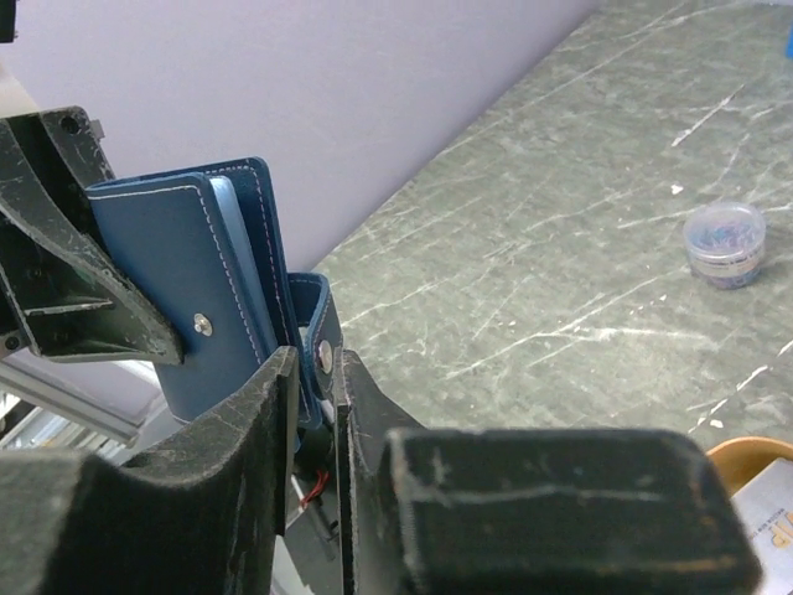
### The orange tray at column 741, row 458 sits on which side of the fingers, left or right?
Right.

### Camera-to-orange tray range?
0.386m.

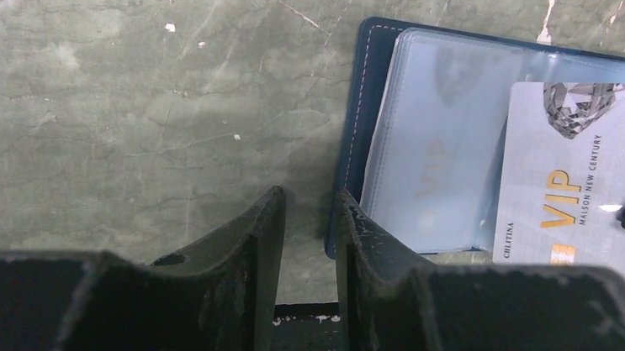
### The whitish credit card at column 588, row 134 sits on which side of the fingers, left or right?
Right.

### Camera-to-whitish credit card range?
0.141m.

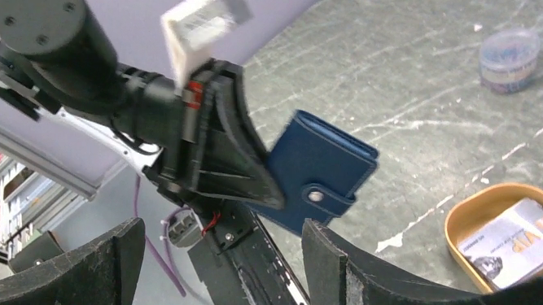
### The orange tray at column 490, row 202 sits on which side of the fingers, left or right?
Right.

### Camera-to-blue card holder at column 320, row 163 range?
0.281m.

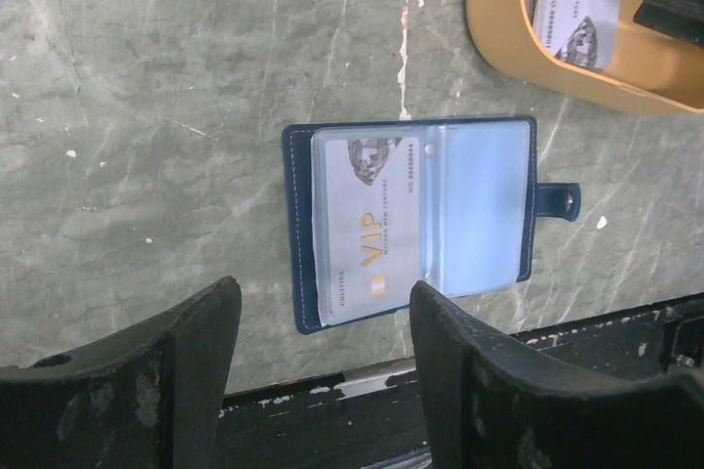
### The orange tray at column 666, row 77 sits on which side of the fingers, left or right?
Right.

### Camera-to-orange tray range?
0.287m.

